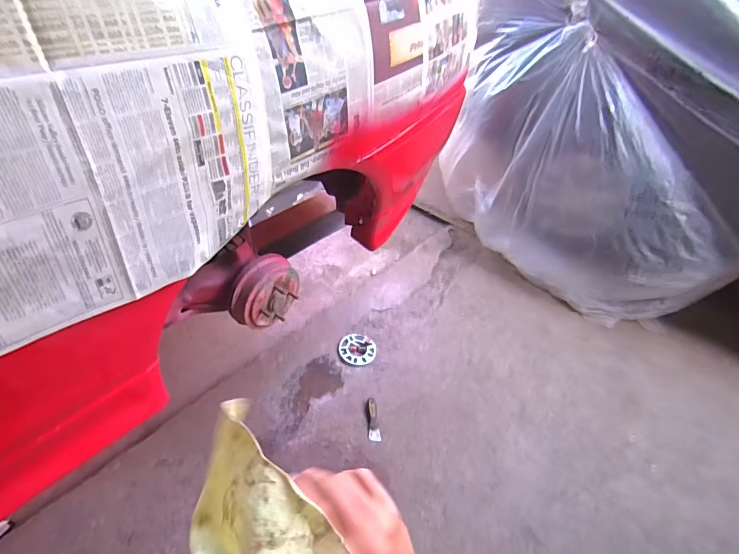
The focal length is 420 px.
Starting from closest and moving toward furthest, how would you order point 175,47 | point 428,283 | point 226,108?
point 175,47
point 226,108
point 428,283

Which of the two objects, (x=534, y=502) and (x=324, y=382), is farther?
(x=324, y=382)

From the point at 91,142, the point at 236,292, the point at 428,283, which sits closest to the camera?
the point at 91,142

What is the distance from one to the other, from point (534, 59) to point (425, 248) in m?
1.079

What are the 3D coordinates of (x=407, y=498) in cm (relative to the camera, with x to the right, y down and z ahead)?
(12.0, 74.7, 142.7)

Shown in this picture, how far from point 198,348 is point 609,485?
5.502ft

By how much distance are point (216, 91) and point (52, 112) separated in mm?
217

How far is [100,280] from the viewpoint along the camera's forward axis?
1.811 ft

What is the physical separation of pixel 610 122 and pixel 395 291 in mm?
1180

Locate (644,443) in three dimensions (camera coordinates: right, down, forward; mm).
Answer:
(1030, 634, 1712)

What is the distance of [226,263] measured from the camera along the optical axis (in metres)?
1.076

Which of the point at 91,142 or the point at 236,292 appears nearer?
the point at 91,142

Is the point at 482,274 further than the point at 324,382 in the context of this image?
Yes

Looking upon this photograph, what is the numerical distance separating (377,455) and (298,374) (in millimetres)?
434

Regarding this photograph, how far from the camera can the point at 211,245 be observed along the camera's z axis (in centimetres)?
67.7

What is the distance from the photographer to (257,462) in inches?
9.46

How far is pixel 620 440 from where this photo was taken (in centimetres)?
172.2

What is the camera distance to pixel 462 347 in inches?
75.92

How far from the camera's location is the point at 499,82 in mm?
2134

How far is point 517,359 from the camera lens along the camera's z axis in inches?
76.13

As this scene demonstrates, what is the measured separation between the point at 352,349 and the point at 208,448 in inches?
27.04

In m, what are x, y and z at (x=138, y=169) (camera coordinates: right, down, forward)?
(-0.312, -0.145, 0.530)

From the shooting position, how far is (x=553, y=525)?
139.2 cm
